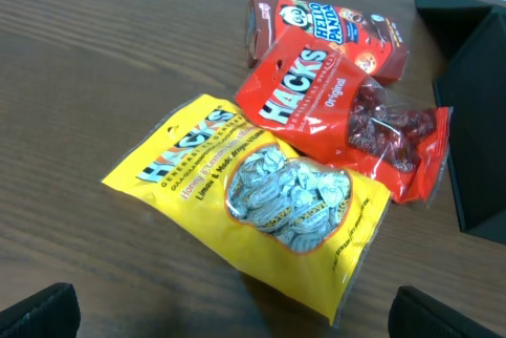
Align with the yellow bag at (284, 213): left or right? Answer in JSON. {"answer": "right"}
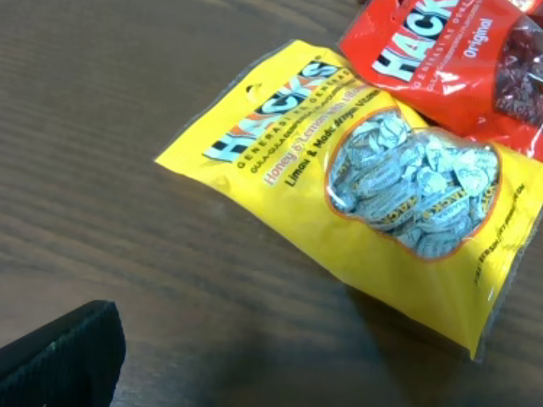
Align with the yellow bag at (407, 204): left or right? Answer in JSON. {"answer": "right"}
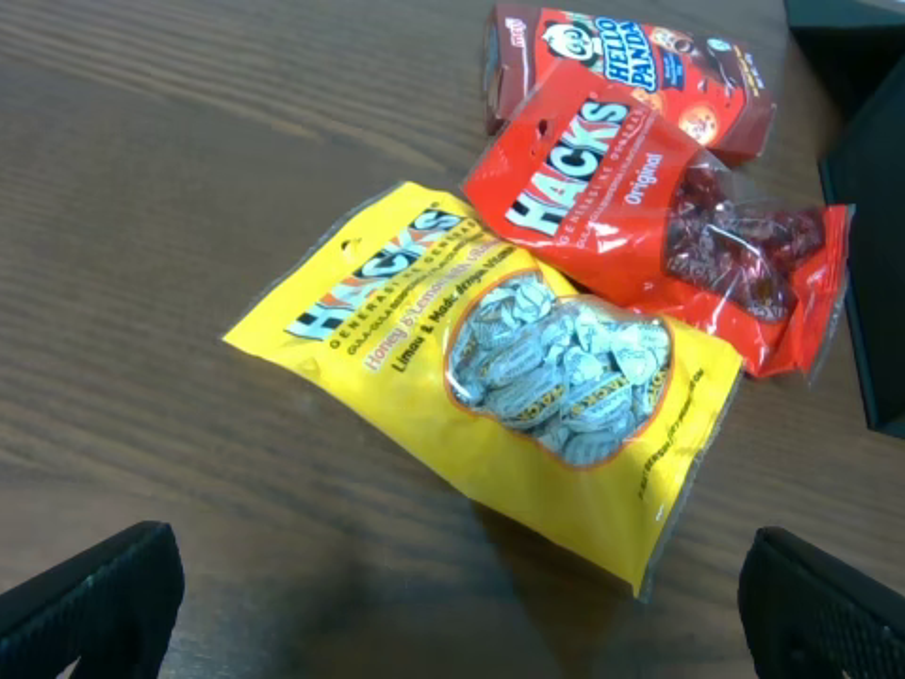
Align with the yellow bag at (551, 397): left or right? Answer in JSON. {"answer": "right"}
